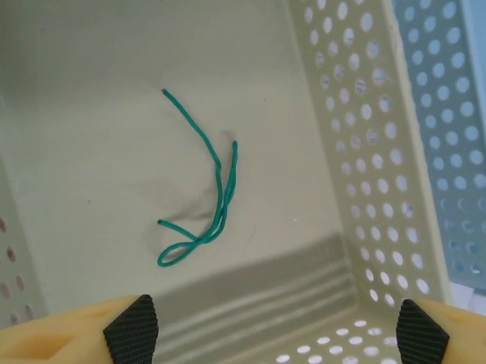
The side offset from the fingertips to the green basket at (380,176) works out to 6.0 centimeters to the right.
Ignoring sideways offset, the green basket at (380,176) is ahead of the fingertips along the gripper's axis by 11.9 centimeters.
